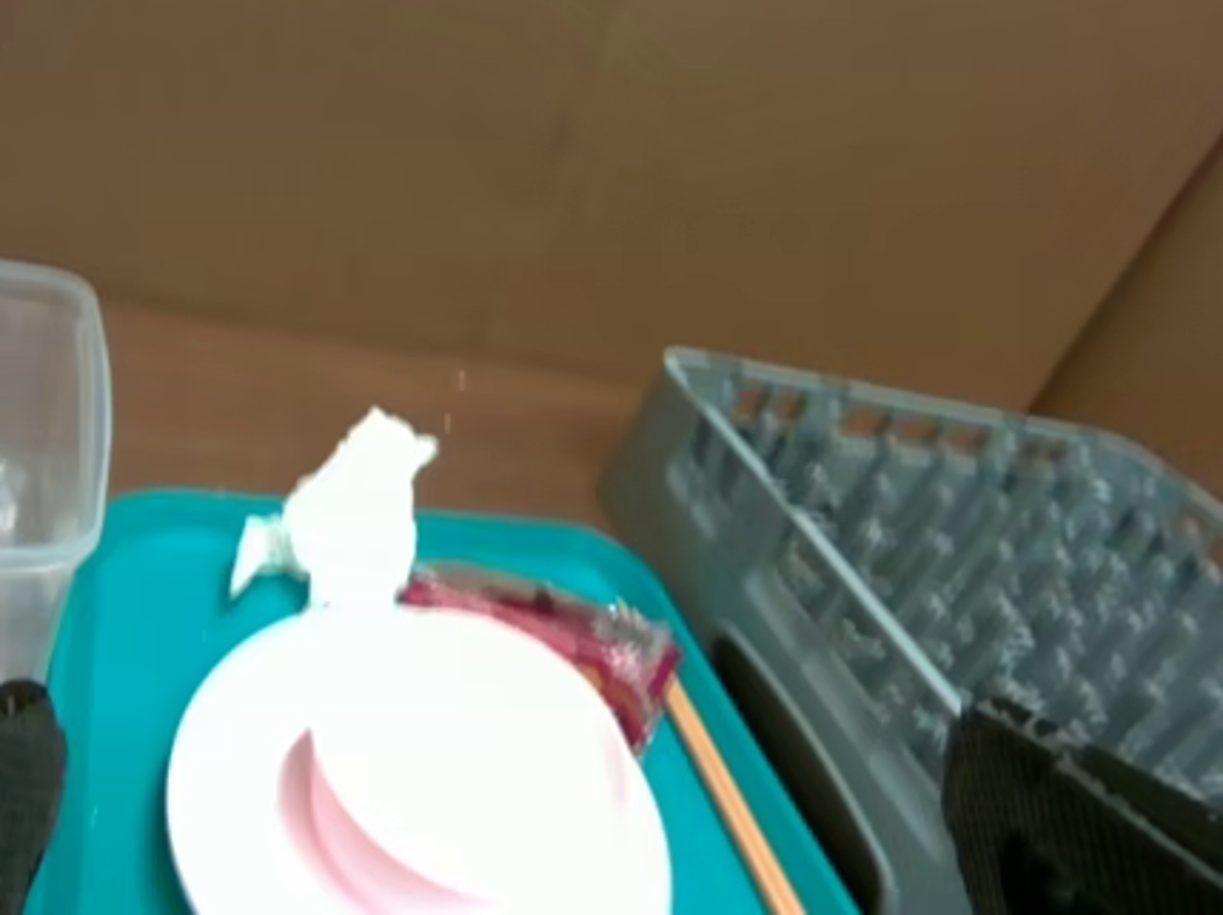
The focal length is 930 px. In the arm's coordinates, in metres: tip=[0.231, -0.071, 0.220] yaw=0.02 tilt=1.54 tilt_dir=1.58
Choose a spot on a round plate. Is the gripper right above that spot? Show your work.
Round plate: at (255, 867)
Where the gripper would land: below the image
Offset right in the image ≈ -0.005 m
Offset up in the image ≈ 0.125 m
Image right, in the arm's axes = (cos(yaw), sin(yaw)) = (cos(0.02), sin(0.02)) = (1.000, 0.020)
Image up, in the arm's axes = (-sin(yaw), cos(yaw)) = (-0.020, 1.000)
Move = offset right * image right + offset up * image up = -0.005 * (1.000, 0.020) + 0.125 * (-0.020, 1.000) = (-0.007, 0.125) m
Goal = tip + move = (0.231, -0.071) + (-0.007, 0.125) = (0.224, 0.054) m
Length of the move = sqrt((-0.007)^2 + 0.125^2) = 0.125 m
Lined up (within 0.02 m)? 0.125 >= 0.02, so no
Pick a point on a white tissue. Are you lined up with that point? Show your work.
White tissue: at (337, 543)
Where the gripper would land: below the image
Offset right in the image ≈ -0.007 m
Offset up in the image ≈ 0.292 m
Image right, in the arm's axes = (cos(yaw), sin(yaw)) = (cos(0.02), sin(0.02)) = (1.000, 0.020)
Image up, in the arm's axes = (-sin(yaw), cos(yaw)) = (-0.020, 1.000)
Move = offset right * image right + offset up * image up = -0.007 * (1.000, 0.020) + 0.292 * (-0.020, 1.000) = (-0.013, 0.292) m
Goal = tip + move = (0.231, -0.071) + (-0.013, 0.292) = (0.218, 0.221) m
Length of the move = sqrt((-0.013)^2 + 0.292^2) = 0.292 m
Lined up (within 0.02 m)? 0.292 >= 0.02, so no
